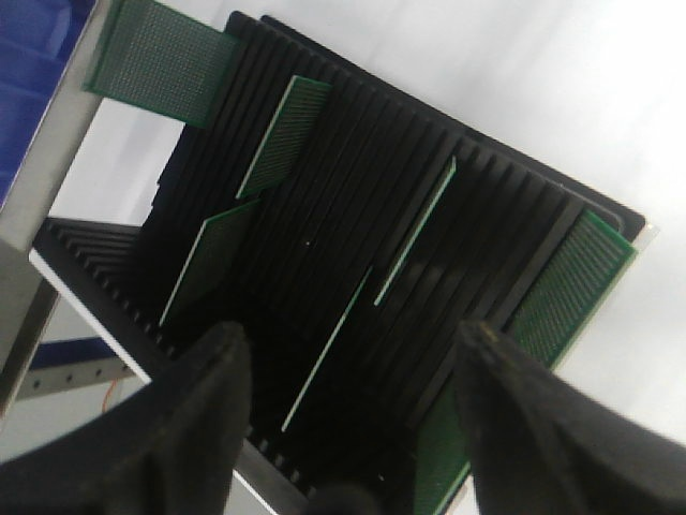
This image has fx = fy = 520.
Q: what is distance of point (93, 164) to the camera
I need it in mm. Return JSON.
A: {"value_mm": 429}
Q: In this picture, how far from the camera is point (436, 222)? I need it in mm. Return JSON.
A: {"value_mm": 266}
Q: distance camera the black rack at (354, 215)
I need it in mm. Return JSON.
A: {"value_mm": 288}
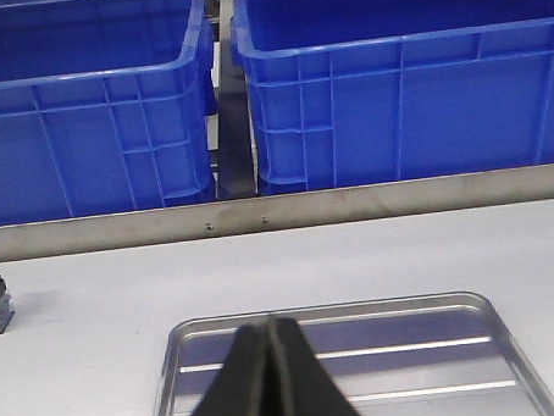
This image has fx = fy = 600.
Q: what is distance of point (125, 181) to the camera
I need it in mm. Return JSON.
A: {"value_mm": 588}
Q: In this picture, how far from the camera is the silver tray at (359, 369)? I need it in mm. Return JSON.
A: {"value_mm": 406}
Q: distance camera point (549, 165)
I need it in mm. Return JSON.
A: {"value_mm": 610}
